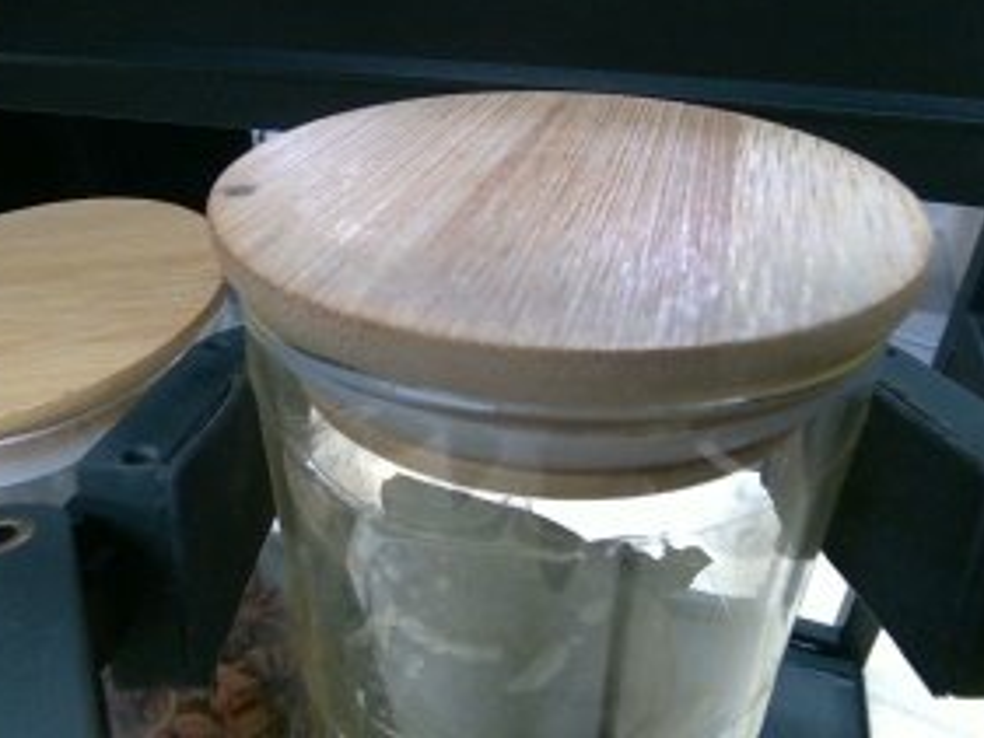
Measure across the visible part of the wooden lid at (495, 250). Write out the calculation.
Real size: about 5.3 cm
Edges: (218, 250), (929, 250)
Apparent size = 929 - 218 = 711 px
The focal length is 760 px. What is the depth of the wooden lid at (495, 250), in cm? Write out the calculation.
Distance from the camera = focal length * real size / apparent size = 760 * 5.3 / 711 = 5.7 cm
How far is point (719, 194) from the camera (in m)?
0.07
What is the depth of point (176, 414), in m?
0.07
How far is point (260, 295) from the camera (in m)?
0.05
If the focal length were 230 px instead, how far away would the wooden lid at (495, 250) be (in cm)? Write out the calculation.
Distance from the camera = focal length * real size / apparent size = 230 * 5.3 / 711 = 1.7 cm
